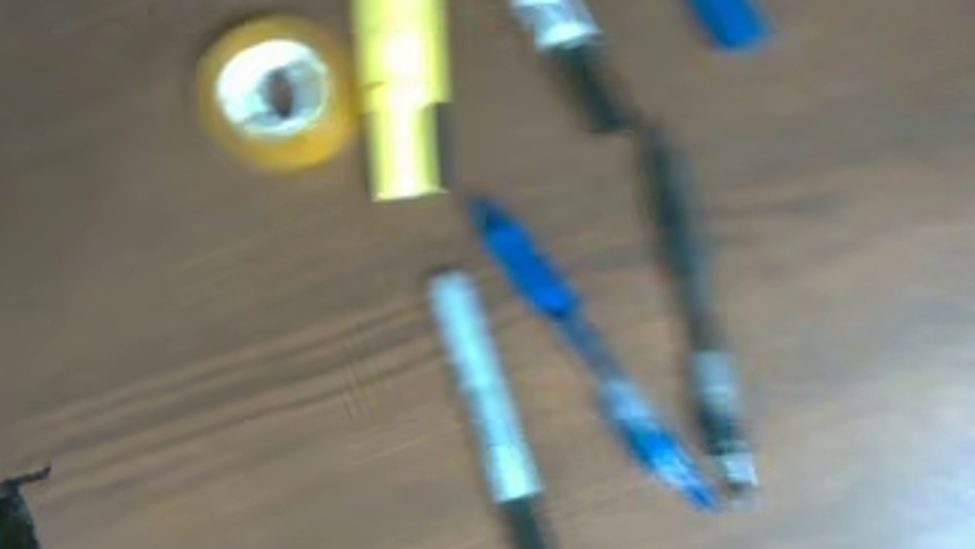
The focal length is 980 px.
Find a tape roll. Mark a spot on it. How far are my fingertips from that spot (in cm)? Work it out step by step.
Where the fingertips would meet: pixel (523, 546), depth: about 9.5 cm
Tape roll: pixel (276, 85), depth: about 38.8 cm
Ahead = object depth - fingertip depth = 38.8 - 9.5 = 29.3 cm
Right of the fingertips: about -9.8 cm
Down from the fingertips: about -7.5 cm
Total distance = sqrt(ahead^2 + right^2 + down^2) = sqrt(29.3^2 + (-9.8)^2 + (-7.5)^2) = 31.8 cm
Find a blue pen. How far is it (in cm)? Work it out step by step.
Position in the image: (529, 269)
Edges: (478, 199), (698, 506)
Apparent span = sqrt((698 - 478)^2 + (506 - 199)^2) = 378 px
Physical span: about 14.0 cm
Distance = focal length * physical span / apparent span = 980 * 14.0 / 378 = 36.3 cm
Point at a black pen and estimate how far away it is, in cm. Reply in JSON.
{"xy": [511, 472], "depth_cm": 35.8}
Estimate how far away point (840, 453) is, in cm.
35.9
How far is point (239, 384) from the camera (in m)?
0.38
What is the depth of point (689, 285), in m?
0.37
